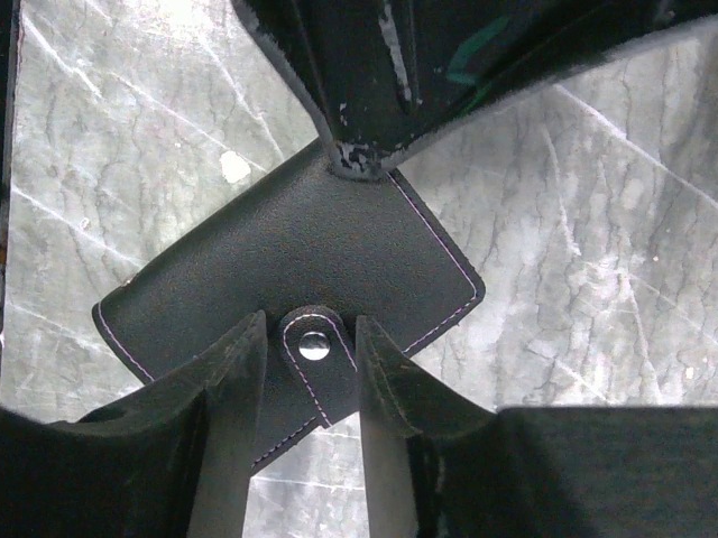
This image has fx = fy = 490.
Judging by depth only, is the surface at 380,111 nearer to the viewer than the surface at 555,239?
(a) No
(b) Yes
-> b
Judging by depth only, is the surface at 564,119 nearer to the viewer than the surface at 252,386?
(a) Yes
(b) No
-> b
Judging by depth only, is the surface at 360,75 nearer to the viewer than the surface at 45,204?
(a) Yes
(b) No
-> a
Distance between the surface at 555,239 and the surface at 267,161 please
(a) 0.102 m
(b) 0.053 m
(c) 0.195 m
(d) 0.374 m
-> a
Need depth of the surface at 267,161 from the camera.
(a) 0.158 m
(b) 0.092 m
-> a
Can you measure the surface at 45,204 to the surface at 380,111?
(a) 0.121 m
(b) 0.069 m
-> a
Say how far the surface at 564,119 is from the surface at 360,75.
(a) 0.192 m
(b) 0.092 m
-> b
